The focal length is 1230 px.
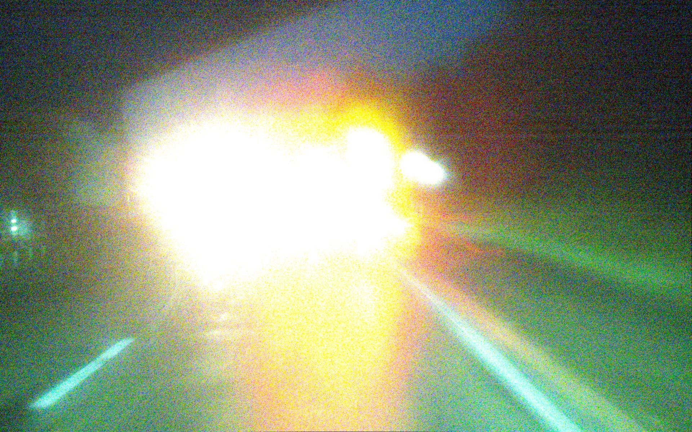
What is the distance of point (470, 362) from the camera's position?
10765 mm

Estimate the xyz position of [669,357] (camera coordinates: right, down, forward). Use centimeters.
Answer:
(258, 115, 980)

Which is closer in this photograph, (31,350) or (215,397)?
(215,397)

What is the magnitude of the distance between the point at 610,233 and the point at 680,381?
772 inches

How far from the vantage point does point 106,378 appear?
10.2 m

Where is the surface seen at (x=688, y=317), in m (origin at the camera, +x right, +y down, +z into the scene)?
(3.57, 1.09, 12.77)

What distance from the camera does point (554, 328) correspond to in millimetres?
11631

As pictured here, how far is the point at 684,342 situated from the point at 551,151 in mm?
38238

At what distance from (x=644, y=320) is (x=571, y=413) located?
4.67 meters

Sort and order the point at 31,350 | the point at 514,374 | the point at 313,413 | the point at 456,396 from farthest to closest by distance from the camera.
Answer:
1. the point at 31,350
2. the point at 514,374
3. the point at 456,396
4. the point at 313,413

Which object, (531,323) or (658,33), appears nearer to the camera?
(531,323)

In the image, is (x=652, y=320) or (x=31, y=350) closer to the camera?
(x=31, y=350)

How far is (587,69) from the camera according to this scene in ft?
130

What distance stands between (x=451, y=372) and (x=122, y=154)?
34325 mm

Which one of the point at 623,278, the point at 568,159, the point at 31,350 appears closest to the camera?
the point at 31,350

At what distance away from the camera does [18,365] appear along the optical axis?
10.5 meters

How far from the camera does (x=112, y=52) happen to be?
122 ft

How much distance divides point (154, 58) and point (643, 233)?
18422mm

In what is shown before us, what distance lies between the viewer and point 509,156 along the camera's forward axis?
181ft

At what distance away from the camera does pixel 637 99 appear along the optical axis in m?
34.6

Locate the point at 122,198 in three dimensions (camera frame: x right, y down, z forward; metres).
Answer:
(-7.75, -0.44, 43.15)

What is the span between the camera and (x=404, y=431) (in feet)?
25.1

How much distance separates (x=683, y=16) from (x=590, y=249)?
1108 centimetres
